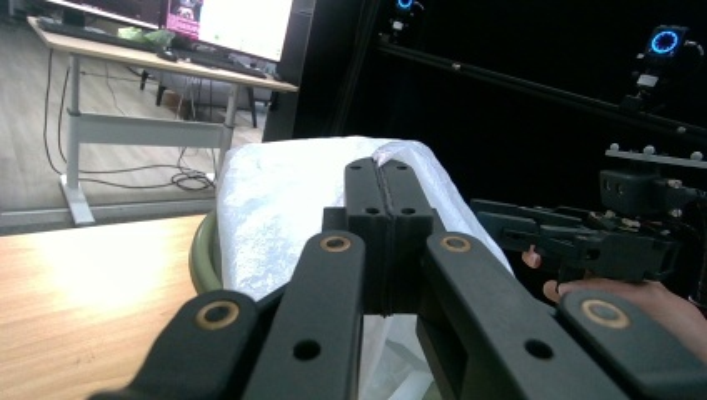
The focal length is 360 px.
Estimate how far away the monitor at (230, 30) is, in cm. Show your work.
Physical size ~ 55.0 cm
Endpoints: (170, 30), (285, 30)
Size in pixels = 285 - 170 = 115 px
Distance from the camera = focal length * physical size / size in pixels = 360 * 55.0 / 115 = 172.2 cm
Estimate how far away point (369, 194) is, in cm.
9.7
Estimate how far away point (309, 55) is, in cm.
166.9
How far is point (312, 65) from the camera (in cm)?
170.0
